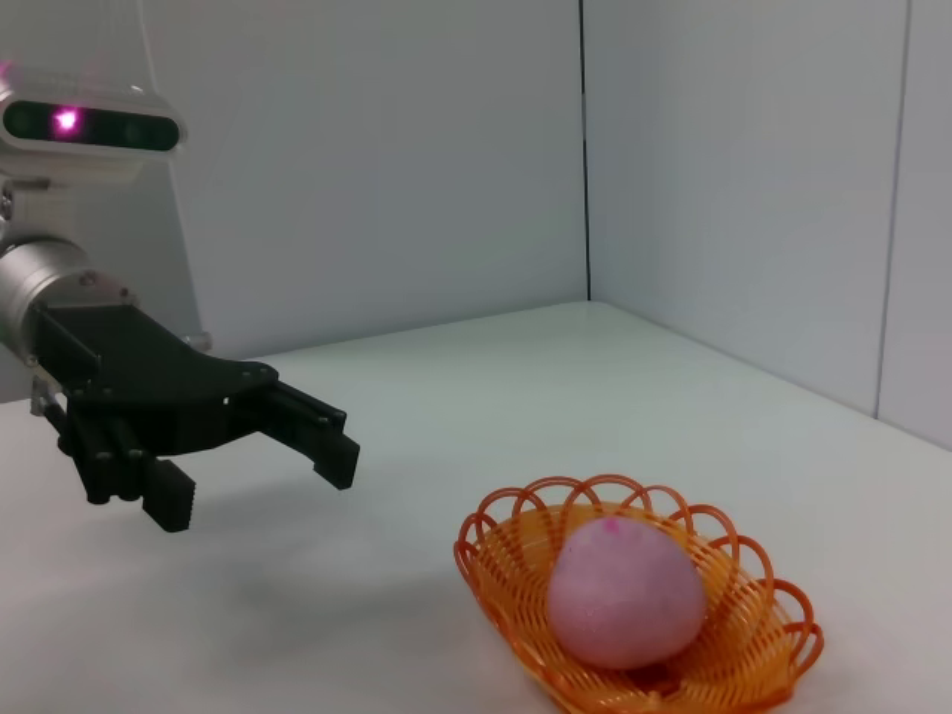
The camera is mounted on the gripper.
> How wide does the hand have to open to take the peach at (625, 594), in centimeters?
About 6.6 cm.
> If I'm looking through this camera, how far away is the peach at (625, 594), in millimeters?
It's roughly 366 mm from the lens.
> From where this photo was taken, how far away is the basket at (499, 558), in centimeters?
Somewhere near 43.7 cm.
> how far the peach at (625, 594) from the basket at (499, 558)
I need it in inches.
About 3.4 in.
